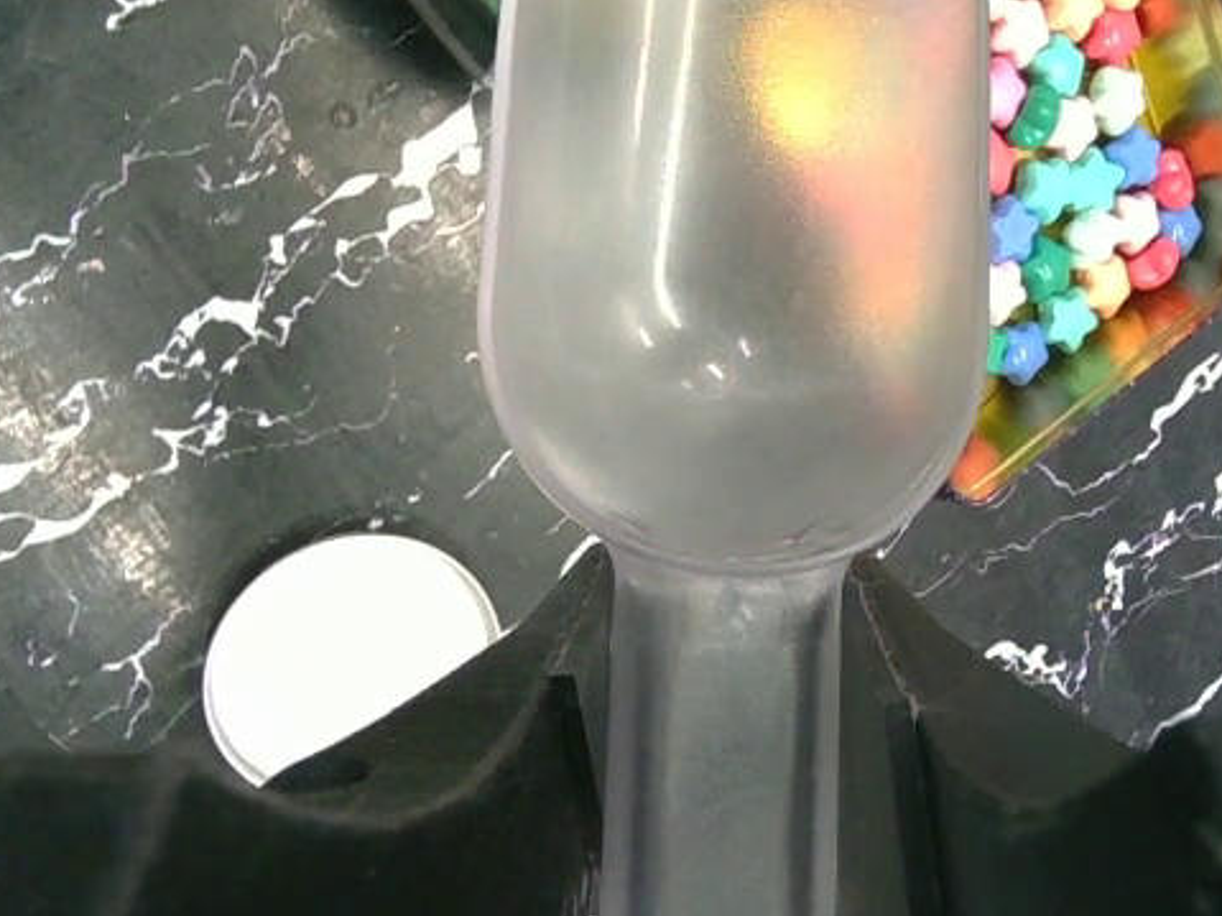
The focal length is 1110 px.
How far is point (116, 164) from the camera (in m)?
0.285
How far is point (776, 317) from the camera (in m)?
0.116
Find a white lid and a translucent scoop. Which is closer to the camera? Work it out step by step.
White lid: at (363, 616), depth ≈ 33.1 cm
Translucent scoop: at (730, 276), depth ≈ 11.6 cm
Depths: 11.6 < 33.1
Closer: translucent scoop
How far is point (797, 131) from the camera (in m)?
0.117
